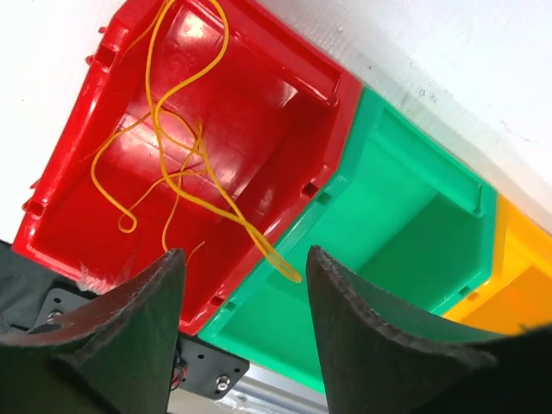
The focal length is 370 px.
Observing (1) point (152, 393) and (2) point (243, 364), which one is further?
(2) point (243, 364)

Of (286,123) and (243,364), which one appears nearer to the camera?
(286,123)

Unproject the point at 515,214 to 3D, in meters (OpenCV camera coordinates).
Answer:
(0.161, 0.005, 0.262)

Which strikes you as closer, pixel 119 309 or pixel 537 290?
pixel 119 309

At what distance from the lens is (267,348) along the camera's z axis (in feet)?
0.830

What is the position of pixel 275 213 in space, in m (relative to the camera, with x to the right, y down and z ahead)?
(-0.001, 0.003, 0.200)

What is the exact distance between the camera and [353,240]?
0.985ft

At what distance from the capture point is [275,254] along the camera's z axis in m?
0.209

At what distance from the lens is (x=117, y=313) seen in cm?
8.0

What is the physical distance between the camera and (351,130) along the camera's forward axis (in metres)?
0.201

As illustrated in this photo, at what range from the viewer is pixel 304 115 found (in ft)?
0.785

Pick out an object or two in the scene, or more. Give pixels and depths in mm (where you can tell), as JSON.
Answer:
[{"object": "green bin", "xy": [399, 216], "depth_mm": 292}, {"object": "separate yellow-orange cable", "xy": [163, 163]}]

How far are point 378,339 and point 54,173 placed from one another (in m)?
0.171

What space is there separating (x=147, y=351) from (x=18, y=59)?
222mm

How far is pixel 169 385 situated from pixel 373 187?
20.6cm

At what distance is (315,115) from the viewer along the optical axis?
22.3 centimetres

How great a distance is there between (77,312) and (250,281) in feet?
0.459

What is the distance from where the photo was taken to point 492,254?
23.5 cm
